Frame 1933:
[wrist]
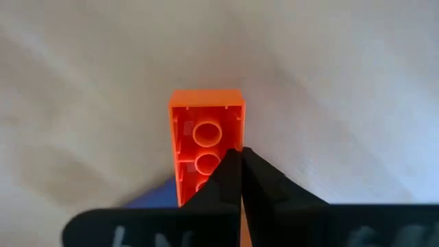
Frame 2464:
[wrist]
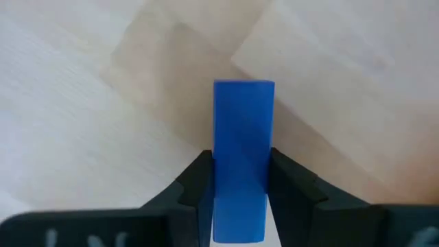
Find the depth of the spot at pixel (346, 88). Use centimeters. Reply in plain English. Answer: About 9.7 centimeters.
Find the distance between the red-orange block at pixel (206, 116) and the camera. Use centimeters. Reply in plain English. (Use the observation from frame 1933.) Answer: Somewhere near 10.0 centimeters.
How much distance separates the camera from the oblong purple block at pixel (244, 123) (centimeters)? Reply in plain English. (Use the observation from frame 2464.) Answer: Somewhere near 8.7 centimeters.
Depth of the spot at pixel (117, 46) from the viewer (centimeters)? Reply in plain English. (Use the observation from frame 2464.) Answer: 10.0 centimeters.
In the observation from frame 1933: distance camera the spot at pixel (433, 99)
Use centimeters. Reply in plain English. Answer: 11.6 centimeters from the camera.
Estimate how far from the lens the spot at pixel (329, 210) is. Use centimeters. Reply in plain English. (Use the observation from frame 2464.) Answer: 5.3 centimeters, roughly.
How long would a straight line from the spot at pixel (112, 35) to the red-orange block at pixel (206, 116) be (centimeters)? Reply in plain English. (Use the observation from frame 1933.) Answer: Around 6.8 centimeters.
